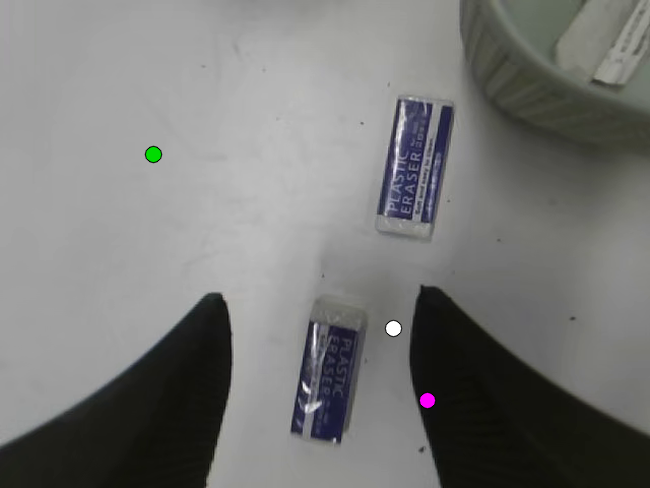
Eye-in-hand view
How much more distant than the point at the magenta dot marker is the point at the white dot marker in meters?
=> 0.078 m.
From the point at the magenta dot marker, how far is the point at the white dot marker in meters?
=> 0.078 m.
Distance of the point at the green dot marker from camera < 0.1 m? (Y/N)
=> N.
